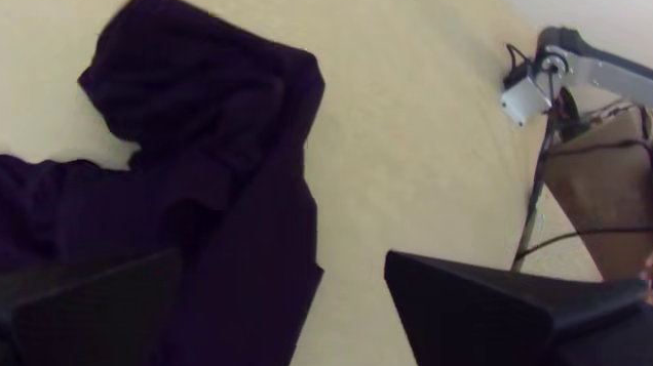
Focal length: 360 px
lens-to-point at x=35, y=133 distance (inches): 9.0
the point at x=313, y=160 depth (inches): 12.7
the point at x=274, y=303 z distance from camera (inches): 9.0
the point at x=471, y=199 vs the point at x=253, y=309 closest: point at x=253, y=309
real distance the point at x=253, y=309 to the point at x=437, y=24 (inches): 17.5
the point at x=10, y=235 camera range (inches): 6.6
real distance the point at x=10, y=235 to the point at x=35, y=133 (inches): 4.2
